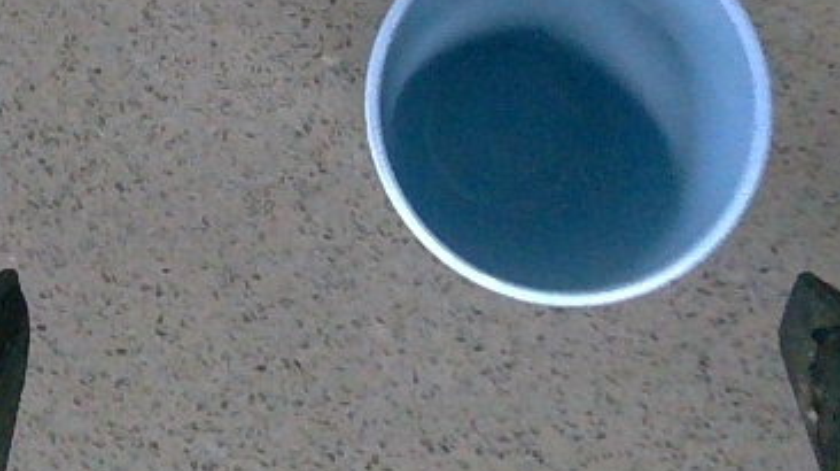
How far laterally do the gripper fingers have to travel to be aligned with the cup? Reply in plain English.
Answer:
Compared with the fingertips, the cup sits off to the side by 7.0 centimetres to the right.
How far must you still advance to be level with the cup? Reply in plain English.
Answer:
To be level with the cup, the gripper must still advance 16.6 centimetres.
